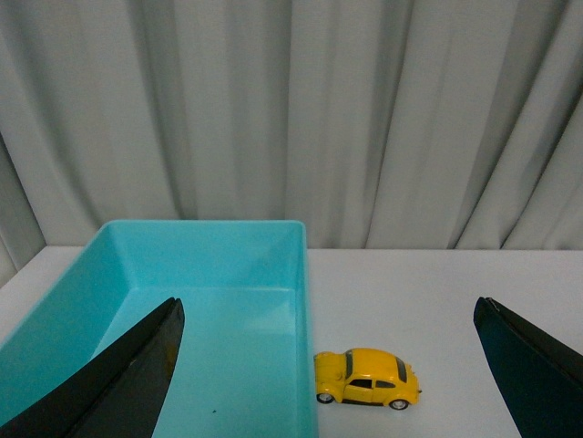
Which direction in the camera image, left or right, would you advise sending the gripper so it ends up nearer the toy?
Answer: right
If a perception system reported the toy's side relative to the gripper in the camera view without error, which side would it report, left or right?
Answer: right
